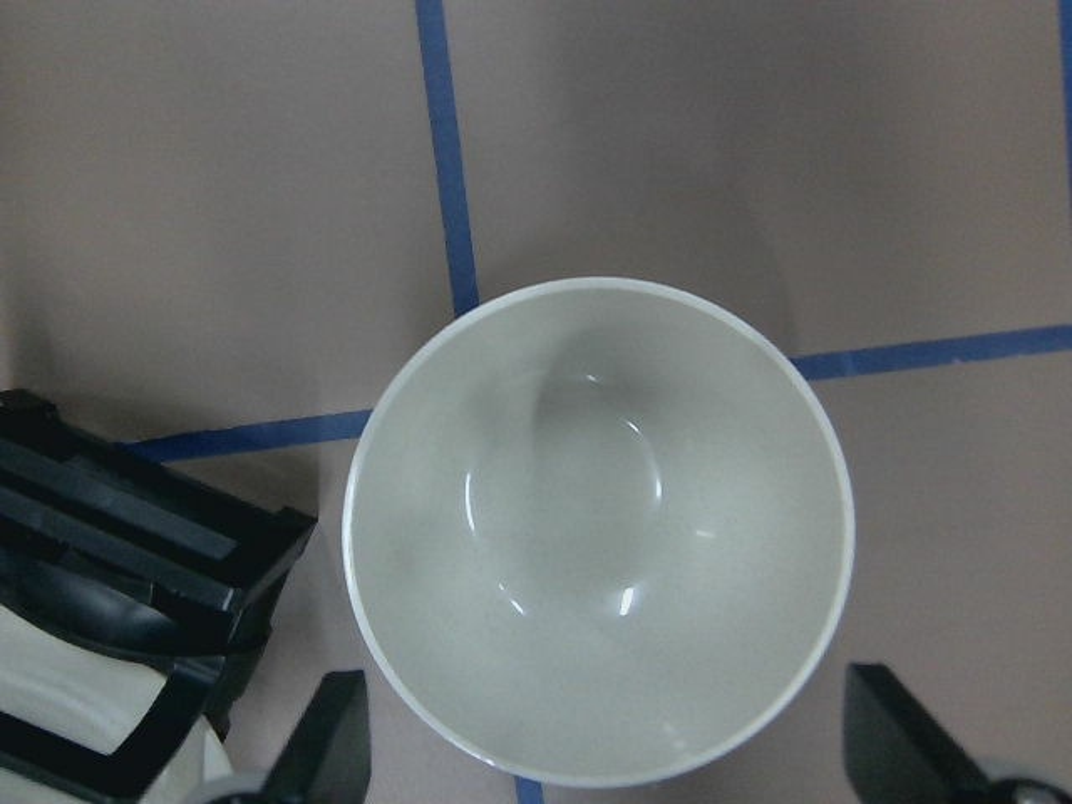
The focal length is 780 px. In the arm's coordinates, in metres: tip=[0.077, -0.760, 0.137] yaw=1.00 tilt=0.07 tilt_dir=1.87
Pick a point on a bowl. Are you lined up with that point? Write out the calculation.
Bowl: at (597, 515)
Where the gripper would land: (560, 534)
Offset right in the image: about 0.015 m
Offset up in the image: about 0.007 m
Image right, in the arm's axes = (cos(yaw), sin(yaw)) = (cos(1.00), sin(1.00)) = (0.540, 0.841)
Image up, in the arm's axes = (-sin(yaw), cos(yaw)) = (-0.841, 0.540)
Move = offset right * image right + offset up * image up = 0.015 * (0.540, 0.841) + 0.007 * (-0.841, 0.540) = (0.002, 0.016) m
New position = tip + move = (0.077, -0.760) + (0.002, 0.016) = (0.079, -0.744) m
Distance to move = sqrt(0.002^2 + 0.016^2) = 0.016 m
Lined up (within 0.02 m)? 0.016 < 0.02, so yes
